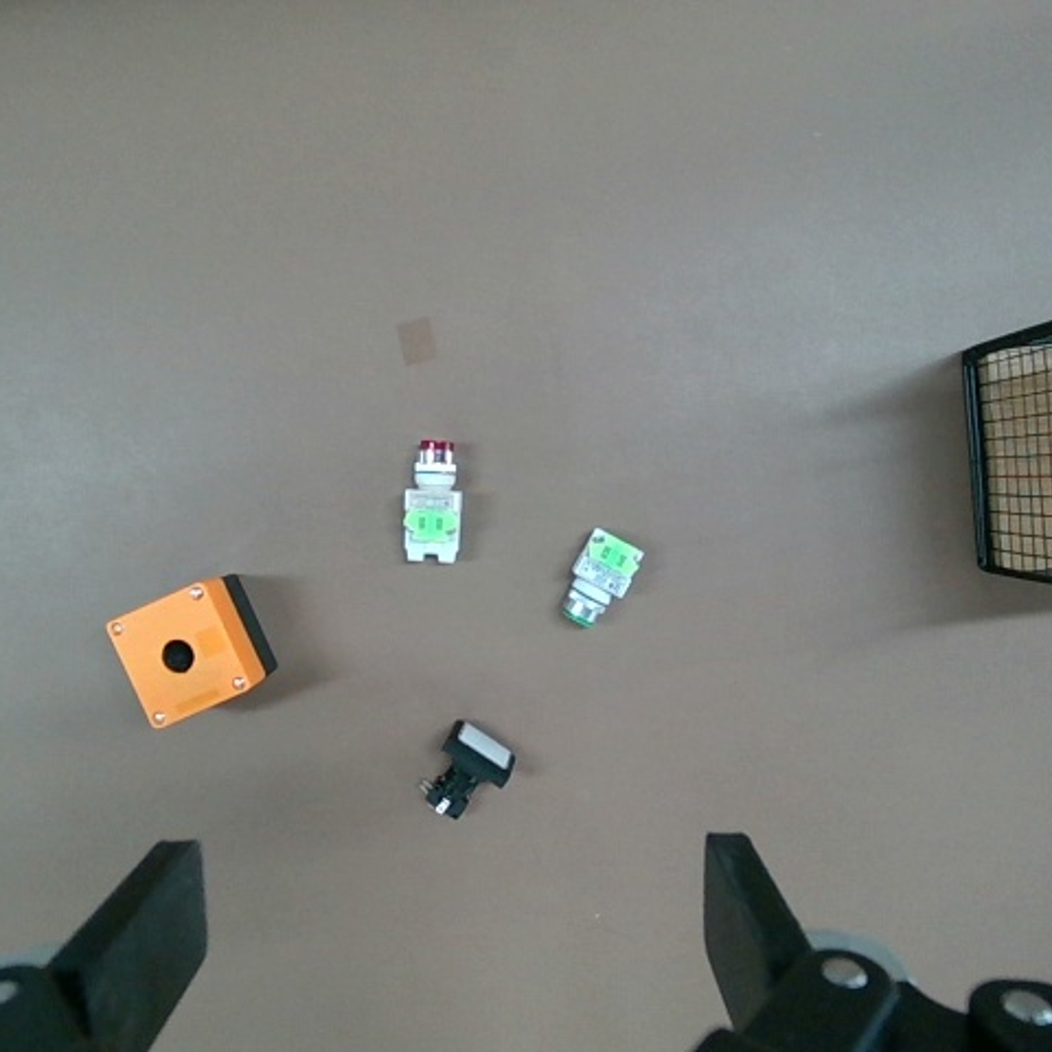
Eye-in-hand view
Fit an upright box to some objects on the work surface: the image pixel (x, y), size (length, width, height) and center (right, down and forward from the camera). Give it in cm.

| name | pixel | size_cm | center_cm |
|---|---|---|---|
| orange box | [202, 645] | [8.3, 7.7, 6.5] | [-22.1, 8.1, 57.6] |

